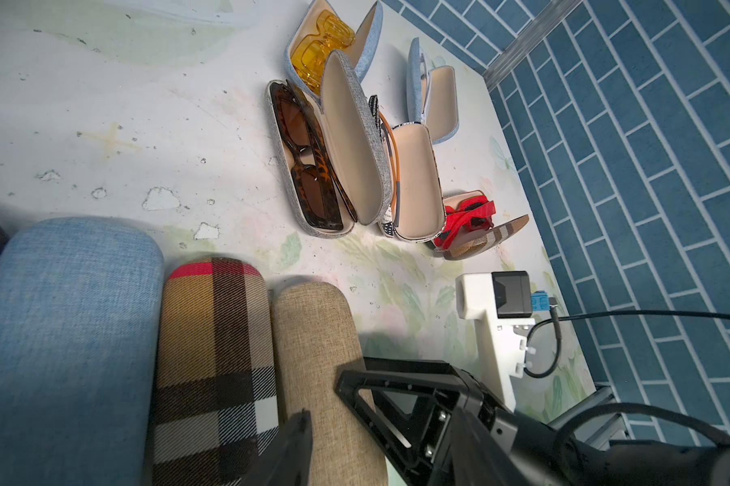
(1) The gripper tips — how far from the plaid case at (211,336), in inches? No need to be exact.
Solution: 5 inches
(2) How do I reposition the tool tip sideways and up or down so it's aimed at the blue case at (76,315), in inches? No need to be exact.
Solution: 6 inches to the left, then 0 inches up
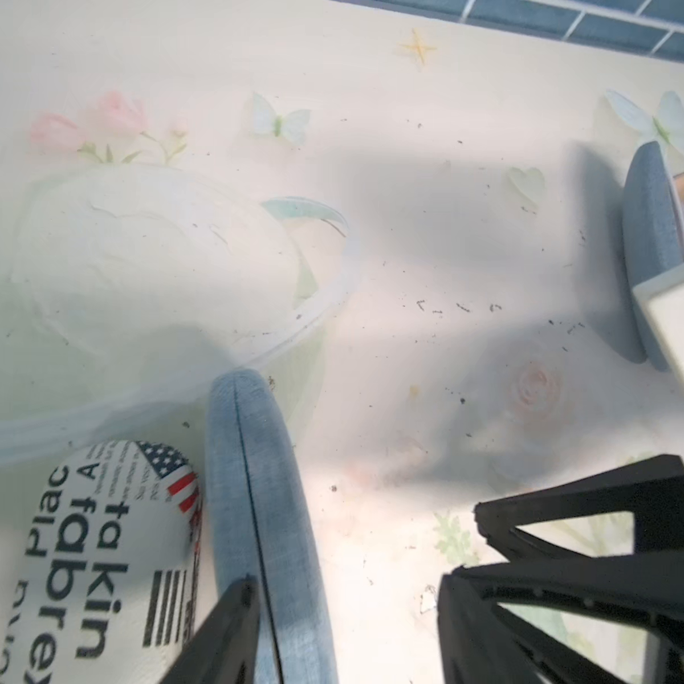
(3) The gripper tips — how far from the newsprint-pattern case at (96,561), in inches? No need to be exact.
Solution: 4 inches
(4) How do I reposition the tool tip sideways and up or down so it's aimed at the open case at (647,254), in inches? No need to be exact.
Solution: 8 inches to the right, then 1 inch up
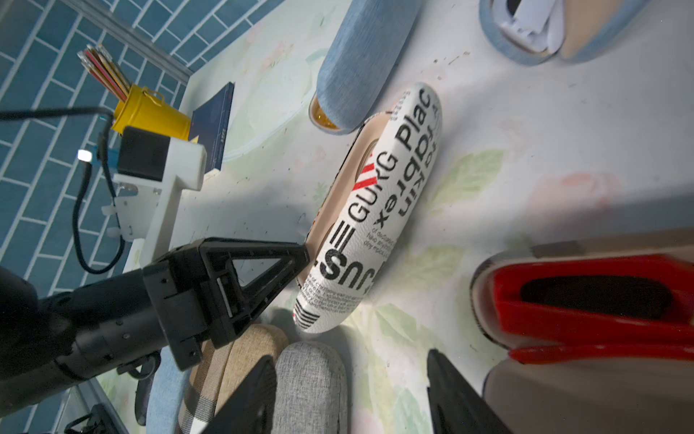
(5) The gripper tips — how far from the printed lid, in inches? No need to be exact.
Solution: 3 inches
